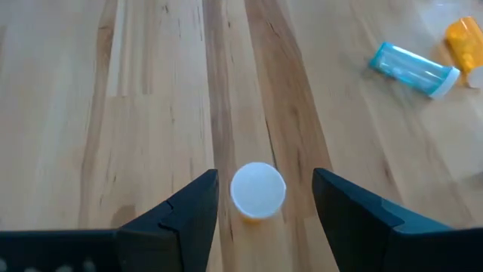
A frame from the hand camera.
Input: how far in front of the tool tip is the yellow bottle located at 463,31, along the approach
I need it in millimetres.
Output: Looking down the gripper's axis, the fingertips are behind the yellow bottle located at 463,31 by 146mm.
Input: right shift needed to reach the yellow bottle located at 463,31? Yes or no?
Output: yes
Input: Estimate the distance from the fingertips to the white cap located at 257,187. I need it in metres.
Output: The distance from the fingertips to the white cap located at 257,187 is 0.011m.
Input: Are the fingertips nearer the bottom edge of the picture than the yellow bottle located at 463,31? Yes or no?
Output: Yes.
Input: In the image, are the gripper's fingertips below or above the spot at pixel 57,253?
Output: In the image, the gripper's fingertips are above the spot at pixel 57,253.
